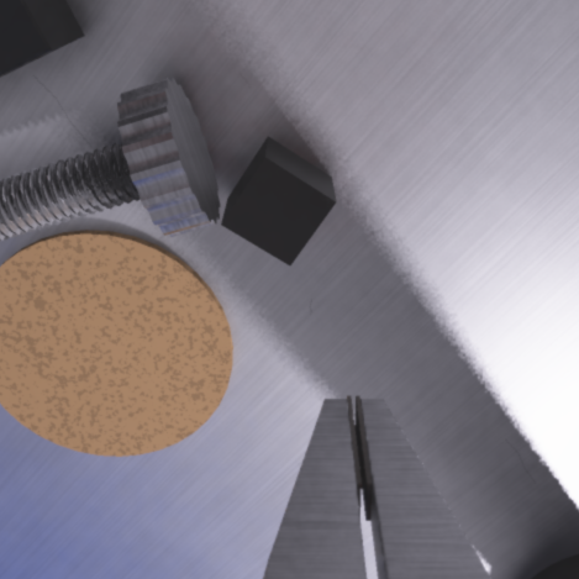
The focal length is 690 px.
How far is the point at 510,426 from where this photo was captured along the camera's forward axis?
29.8 centimetres

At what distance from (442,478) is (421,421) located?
0.033 metres

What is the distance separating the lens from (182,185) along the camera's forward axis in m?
0.202

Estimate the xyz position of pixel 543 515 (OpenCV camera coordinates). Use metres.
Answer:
(0.116, 0.103, 0.320)

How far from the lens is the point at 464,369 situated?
0.937 ft

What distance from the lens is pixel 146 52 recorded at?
23.0 cm

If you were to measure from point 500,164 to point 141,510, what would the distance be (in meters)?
0.216

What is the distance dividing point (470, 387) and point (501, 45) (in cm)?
13.6

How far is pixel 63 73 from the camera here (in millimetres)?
233

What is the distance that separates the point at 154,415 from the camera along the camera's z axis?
29.1 cm

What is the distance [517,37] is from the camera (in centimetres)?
22.8

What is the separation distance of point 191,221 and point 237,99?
5.1cm

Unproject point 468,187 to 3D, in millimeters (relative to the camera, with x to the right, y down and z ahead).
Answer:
(65, -37, 251)

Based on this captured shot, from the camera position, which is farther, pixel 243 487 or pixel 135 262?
pixel 243 487

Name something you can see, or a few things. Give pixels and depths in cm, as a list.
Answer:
- bolt (100, 179): 21.7 cm
- coaster (103, 343): 27.5 cm
- block (279, 201): 22.5 cm

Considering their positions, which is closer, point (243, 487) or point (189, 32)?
point (189, 32)

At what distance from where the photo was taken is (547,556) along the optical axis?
1.088 feet

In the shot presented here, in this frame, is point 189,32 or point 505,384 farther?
point 505,384
